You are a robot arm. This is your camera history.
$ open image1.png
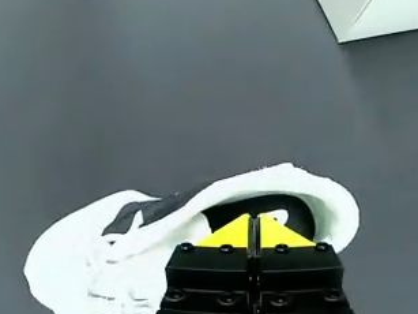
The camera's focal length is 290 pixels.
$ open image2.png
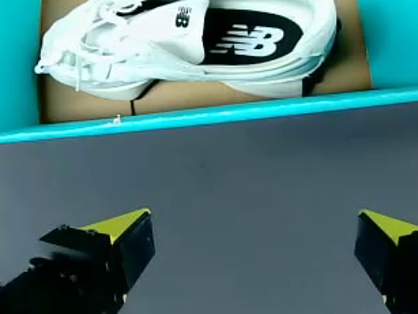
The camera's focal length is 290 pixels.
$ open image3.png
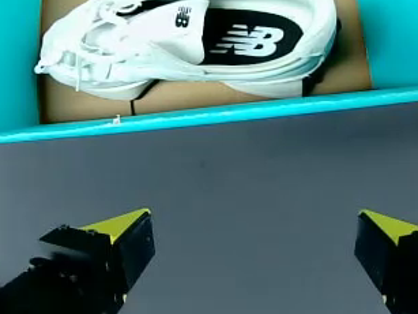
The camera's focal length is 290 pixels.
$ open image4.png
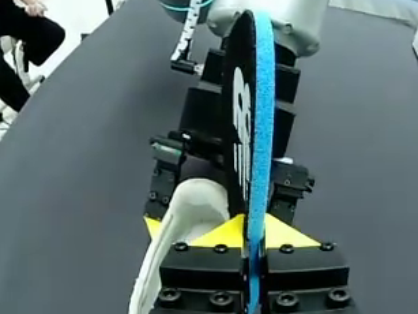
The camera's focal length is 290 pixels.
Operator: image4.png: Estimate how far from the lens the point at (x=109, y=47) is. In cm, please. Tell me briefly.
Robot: 49.6 centimetres or so.
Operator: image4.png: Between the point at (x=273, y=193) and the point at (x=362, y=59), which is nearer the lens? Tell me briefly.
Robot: Going with the point at (x=273, y=193).
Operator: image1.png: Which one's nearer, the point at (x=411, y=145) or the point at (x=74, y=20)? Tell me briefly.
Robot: The point at (x=411, y=145).
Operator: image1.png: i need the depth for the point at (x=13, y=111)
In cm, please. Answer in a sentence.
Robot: That's 29.4 centimetres.
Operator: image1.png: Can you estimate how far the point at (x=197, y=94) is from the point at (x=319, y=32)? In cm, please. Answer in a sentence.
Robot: It comes to 15.9 centimetres.
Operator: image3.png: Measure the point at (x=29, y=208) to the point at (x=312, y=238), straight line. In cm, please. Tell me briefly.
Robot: ~38.4 centimetres
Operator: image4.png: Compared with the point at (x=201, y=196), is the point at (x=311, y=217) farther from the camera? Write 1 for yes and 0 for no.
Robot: 1
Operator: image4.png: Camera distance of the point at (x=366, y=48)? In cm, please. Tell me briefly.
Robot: Roughly 44.4 centimetres.
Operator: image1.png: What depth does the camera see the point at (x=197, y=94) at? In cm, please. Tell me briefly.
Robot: About 28.5 centimetres.
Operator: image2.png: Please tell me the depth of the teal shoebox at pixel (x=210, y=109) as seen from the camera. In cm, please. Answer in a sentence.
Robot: It's roughly 13.5 centimetres from the lens.
